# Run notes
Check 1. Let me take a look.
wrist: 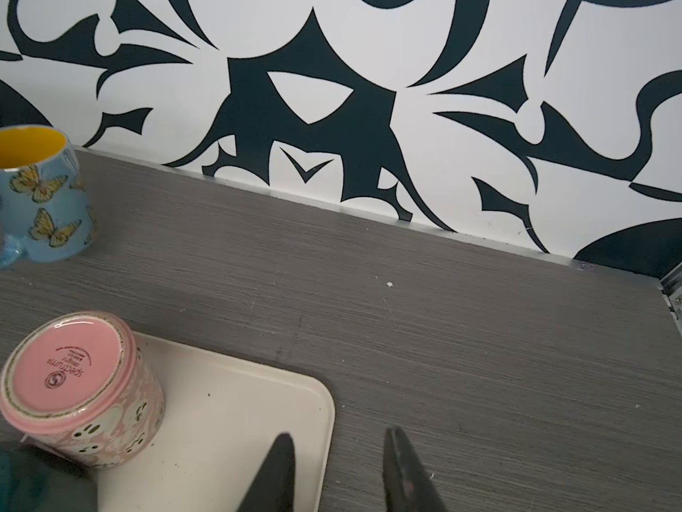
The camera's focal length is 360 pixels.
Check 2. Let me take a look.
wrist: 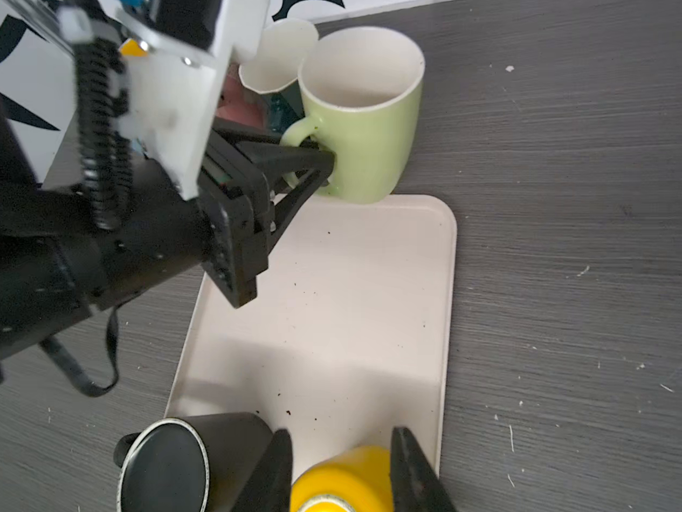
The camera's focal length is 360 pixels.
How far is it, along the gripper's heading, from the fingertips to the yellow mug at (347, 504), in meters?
0.06
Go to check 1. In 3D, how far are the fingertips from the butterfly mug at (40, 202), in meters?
0.41
